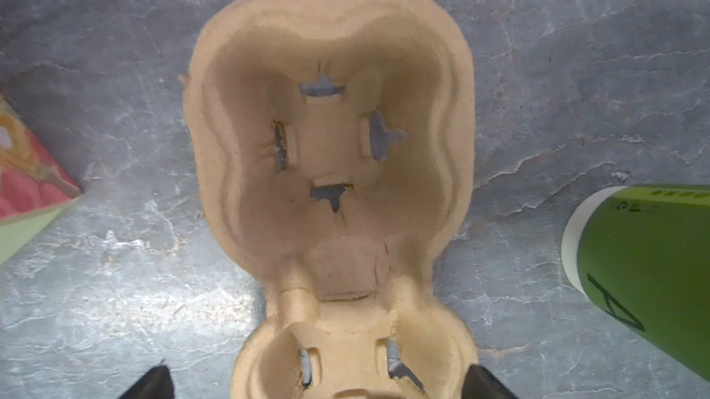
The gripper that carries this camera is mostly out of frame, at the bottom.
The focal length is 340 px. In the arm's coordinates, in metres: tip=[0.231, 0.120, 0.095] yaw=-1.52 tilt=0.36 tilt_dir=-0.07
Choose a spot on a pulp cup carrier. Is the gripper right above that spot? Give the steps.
Pulp cup carrier: at (330, 194)
Going straight down, the gripper lands at: (308, 314)
Error right in the picture ≈ 0.012 m
Error up in the picture ≈ 0.040 m
Picture right, in the arm's axes = (cos(yaw), sin(yaw)) = (cos(-1.52), sin(-1.52)) = (0.051, -0.999)
Picture up, in the arm's axes = (-sin(yaw), cos(yaw)) = (0.999, 0.051)
Move = error right × picture right + error up × picture up = 0.012 × (0.051, -0.999) + 0.040 × (0.999, 0.051) = (0.041, -0.010) m
Target = tip + move = (0.231, 0.120) + (0.041, -0.010) = (0.272, 0.110) m
Length of the move = √(0.041² + (-0.010)²) = 0.042 m
Lined up (within 0.02 m)? 0.042 ≥ 0.02, so no
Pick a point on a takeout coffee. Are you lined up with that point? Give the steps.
Takeout coffee: at (690, 288)
Going straight down, the gripper lands at: (308, 314)
Error right in the picture ≈ 0.134 m
Error up in the picture ≈ 0.014 m
Picture right, in the arm's axes = (cos(yaw), sin(yaw)) = (cos(-1.52), sin(-1.52)) = (0.051, -0.999)
Picture up, in the arm's axes = (-sin(yaw), cos(yaw)) = (0.999, 0.051)
Move = error right × picture right + error up × picture up = 0.134 × (0.051, -0.999) + 0.014 × (0.999, 0.051) = (0.021, -0.133) m
Target = tip + move = (0.231, 0.120) + (0.021, -0.133) = (0.252, -0.013) m
Length of the move = √(0.021² + (-0.133)²) = 0.135 m
Lined up (within 0.02 m)? 0.135 ≥ 0.02, so no
